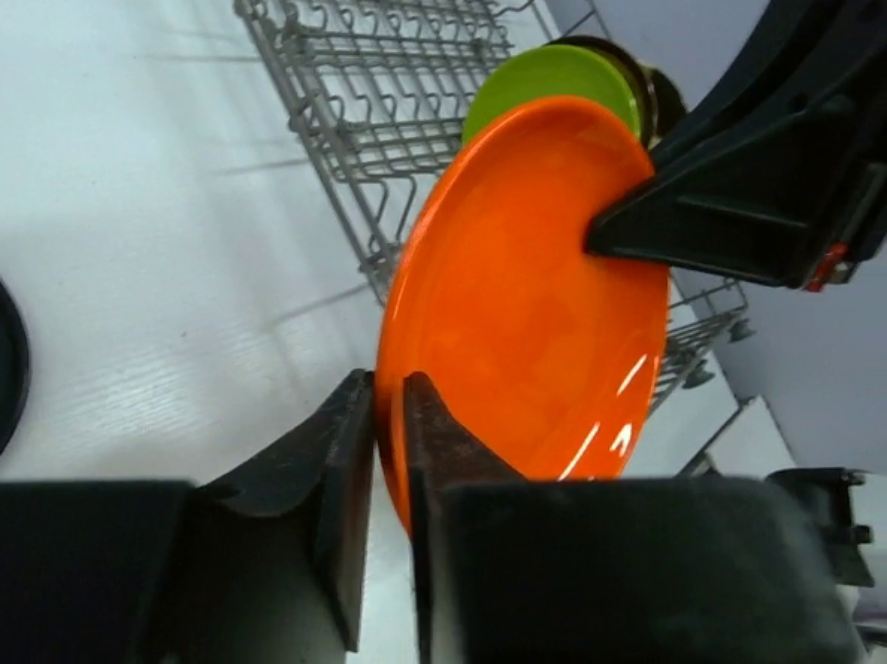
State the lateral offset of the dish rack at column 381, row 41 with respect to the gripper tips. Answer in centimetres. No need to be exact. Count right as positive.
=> -2
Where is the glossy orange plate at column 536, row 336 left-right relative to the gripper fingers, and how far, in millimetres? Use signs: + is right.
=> +48
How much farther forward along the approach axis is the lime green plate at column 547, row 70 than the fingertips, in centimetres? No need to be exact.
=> 37
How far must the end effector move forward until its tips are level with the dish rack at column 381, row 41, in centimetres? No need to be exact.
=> 42
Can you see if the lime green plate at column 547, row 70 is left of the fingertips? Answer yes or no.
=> no
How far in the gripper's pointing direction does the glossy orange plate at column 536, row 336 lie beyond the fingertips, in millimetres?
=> 39
